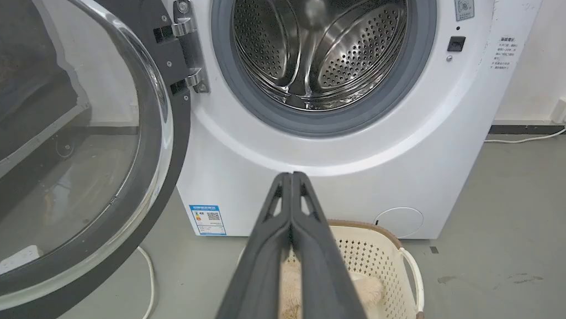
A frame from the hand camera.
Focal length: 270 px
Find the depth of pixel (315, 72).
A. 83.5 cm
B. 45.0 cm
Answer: A. 83.5 cm
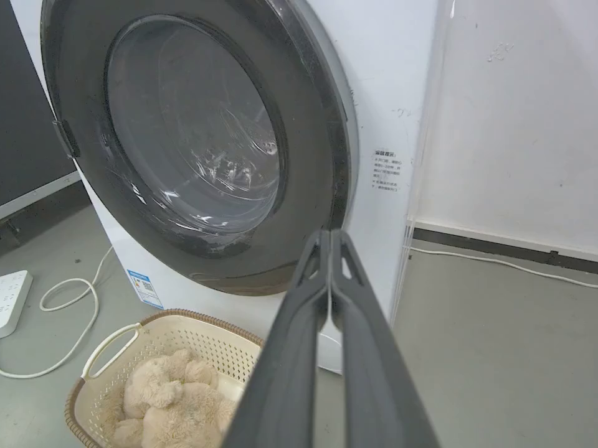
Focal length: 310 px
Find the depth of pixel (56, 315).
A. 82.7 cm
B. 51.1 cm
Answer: A. 82.7 cm
